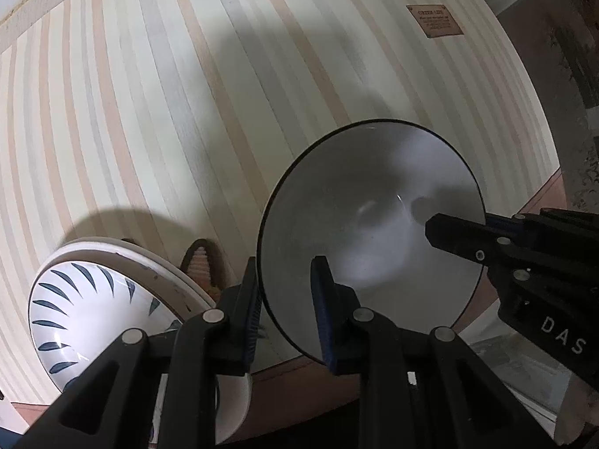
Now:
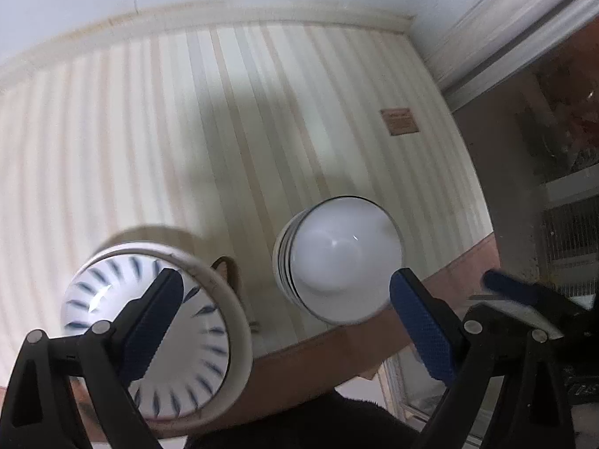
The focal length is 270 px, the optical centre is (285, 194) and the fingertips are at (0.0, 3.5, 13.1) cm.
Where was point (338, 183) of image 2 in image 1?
[362, 105]
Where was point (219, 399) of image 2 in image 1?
[216, 427]
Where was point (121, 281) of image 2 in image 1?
[77, 292]
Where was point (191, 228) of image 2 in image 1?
[152, 205]
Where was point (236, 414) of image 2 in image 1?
[246, 432]
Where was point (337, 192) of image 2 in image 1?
[363, 120]
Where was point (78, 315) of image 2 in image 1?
[50, 335]
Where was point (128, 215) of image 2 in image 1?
[78, 200]
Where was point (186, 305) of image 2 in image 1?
[151, 320]
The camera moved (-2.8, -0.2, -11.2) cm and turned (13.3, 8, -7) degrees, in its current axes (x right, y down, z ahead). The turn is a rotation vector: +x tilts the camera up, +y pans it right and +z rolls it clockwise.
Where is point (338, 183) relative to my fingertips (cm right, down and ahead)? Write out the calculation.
Same point in image 1: (362, 105)
Lens distortion: too large to triangulate
Estimated depth ~ 34.3 cm
Right of the camera ~ 6.9 cm
Down from the camera ~ -1.4 cm
Offset = (right, down, depth) - fingertips = (6.9, -1.4, 34.3) - (0.0, 3.5, 13.1) = (6.9, -4.9, 21.2) cm
Would the fingertips close on that exact spot? no
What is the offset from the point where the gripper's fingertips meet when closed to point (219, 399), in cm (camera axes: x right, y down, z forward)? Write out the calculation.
Same point in image 1: (216, 427)
Lens distortion: too large to triangulate
Estimated depth ~ 20.5 cm
Right of the camera ~ -6.6 cm
Down from the camera ~ 20.5 cm
Offset = (right, down, depth) - fingertips = (-6.6, 20.5, 20.5) - (0.0, 3.5, 13.1) = (-6.6, 17.0, 7.4) cm
Would the fingertips close on that exact spot? no
